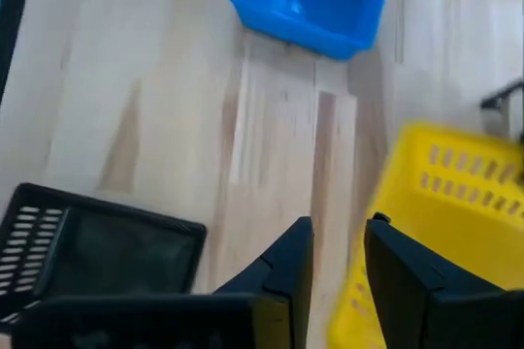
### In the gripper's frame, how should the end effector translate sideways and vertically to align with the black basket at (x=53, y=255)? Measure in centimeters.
25.1 centimeters left, 11.7 centimeters down.

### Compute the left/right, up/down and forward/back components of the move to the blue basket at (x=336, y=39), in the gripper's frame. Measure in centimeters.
1.6 centimeters right, 7.4 centimeters up, 25.8 centimeters forward.

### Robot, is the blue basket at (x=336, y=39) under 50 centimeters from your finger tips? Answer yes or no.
Yes.

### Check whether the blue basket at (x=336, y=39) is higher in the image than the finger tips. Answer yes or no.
Yes.

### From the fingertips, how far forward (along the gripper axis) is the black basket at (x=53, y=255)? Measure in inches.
Approx. 5.9 inches.

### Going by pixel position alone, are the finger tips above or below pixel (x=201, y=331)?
Above.

